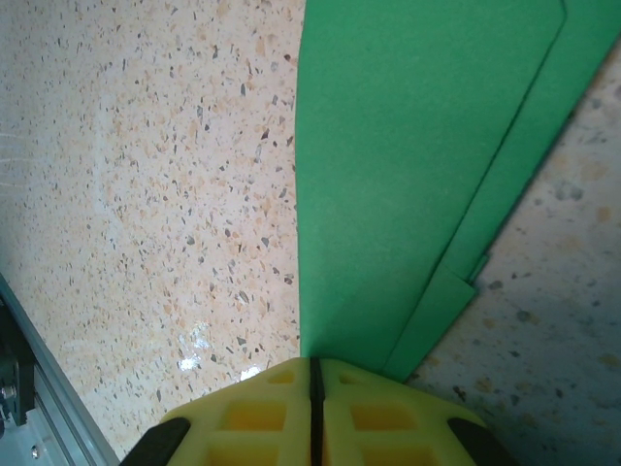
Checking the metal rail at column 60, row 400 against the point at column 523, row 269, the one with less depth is the point at column 523, row 269.
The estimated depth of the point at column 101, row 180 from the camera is 171 millimetres.
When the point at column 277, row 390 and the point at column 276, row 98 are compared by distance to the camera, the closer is the point at column 277, row 390.
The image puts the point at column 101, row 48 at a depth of 157 millimetres.
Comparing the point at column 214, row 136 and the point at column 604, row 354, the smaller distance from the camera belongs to the point at column 604, row 354.
